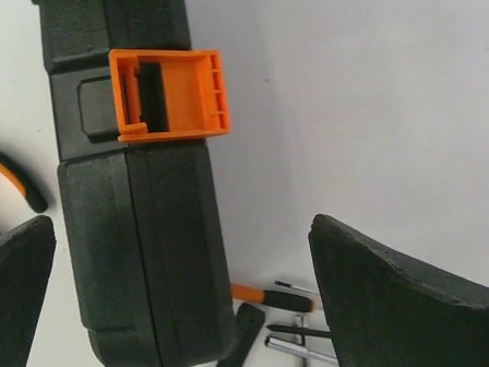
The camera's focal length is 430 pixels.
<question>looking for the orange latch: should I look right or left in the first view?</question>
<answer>left</answer>
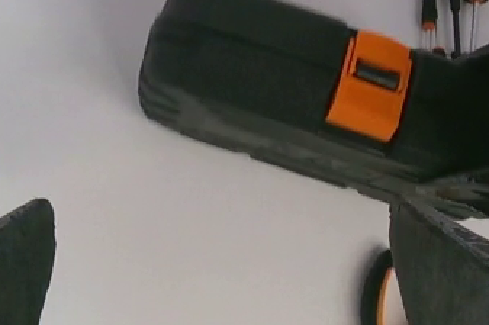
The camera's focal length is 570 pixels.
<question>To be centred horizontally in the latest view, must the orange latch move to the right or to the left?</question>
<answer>left</answer>
